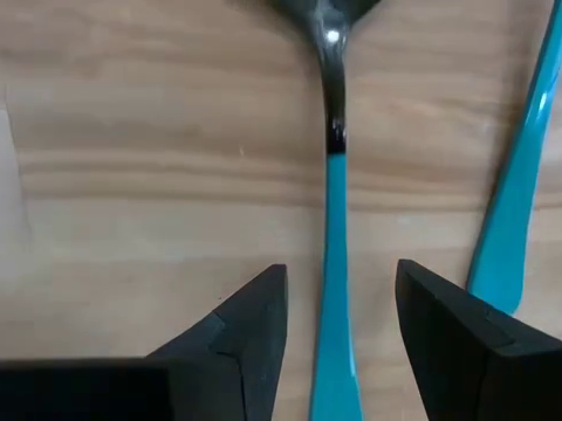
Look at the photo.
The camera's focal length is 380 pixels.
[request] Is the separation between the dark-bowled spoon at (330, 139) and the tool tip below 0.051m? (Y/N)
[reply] Y.
